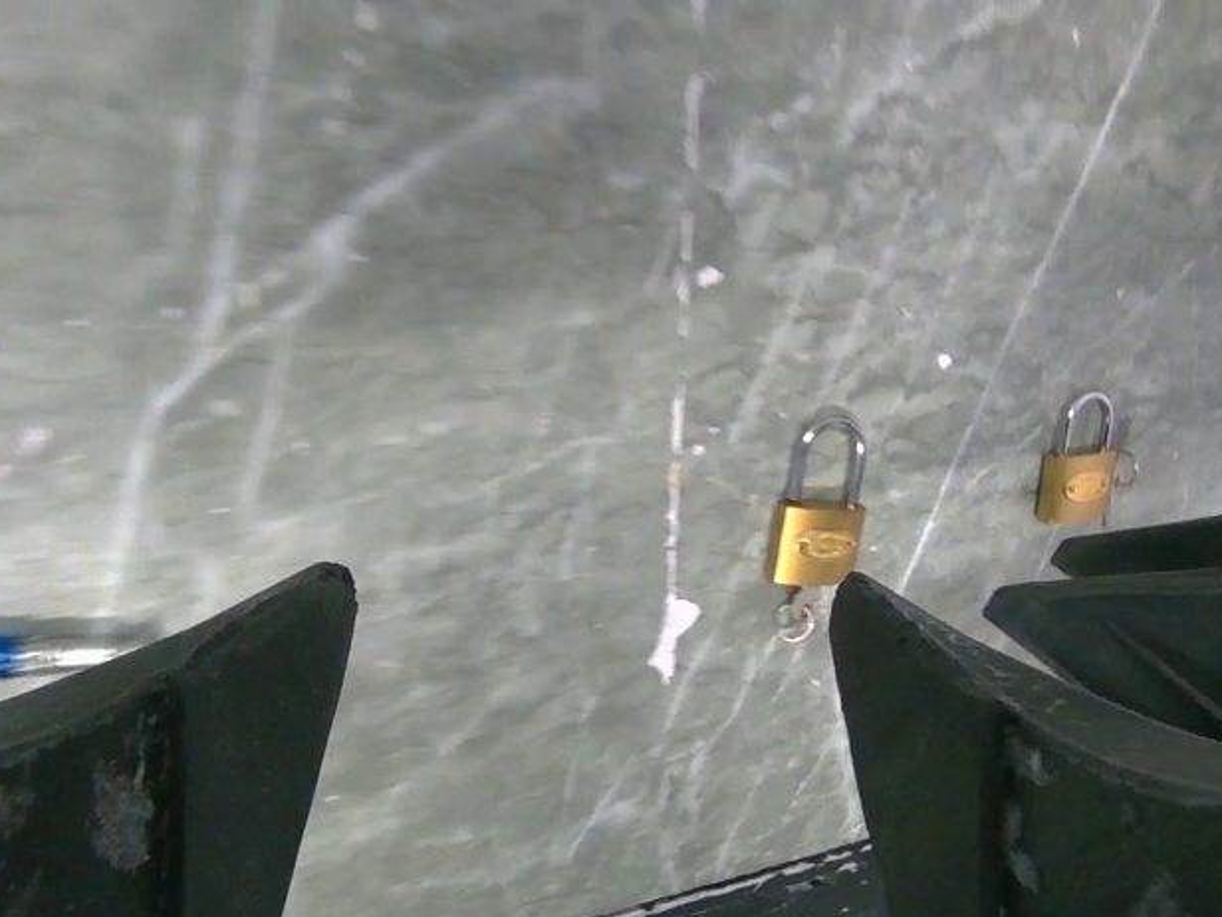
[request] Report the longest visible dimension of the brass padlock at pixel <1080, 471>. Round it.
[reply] roughly 6 centimetres
